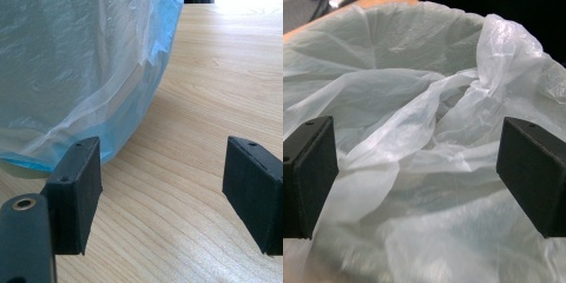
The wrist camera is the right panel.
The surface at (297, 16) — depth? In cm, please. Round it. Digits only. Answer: 149
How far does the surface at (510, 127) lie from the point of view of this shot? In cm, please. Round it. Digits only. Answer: 11
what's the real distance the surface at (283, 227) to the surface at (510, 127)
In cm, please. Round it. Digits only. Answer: 9
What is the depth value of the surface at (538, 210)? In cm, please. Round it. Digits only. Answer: 9
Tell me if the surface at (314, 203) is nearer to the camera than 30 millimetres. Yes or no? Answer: no
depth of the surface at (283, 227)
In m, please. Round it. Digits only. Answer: 0.07
